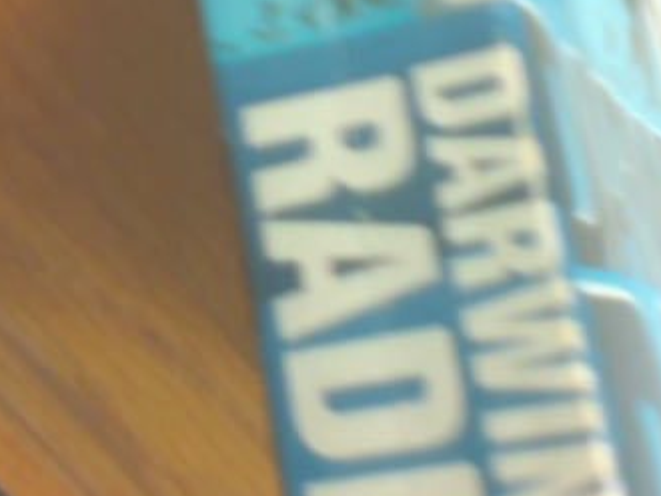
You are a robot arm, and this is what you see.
camera depth of the point at (x=293, y=467): 106 millimetres
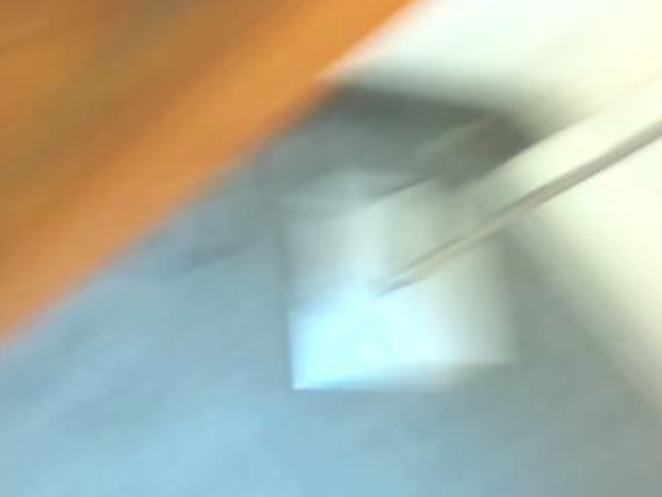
camera depth of the point at (x=458, y=87): 2033 millimetres
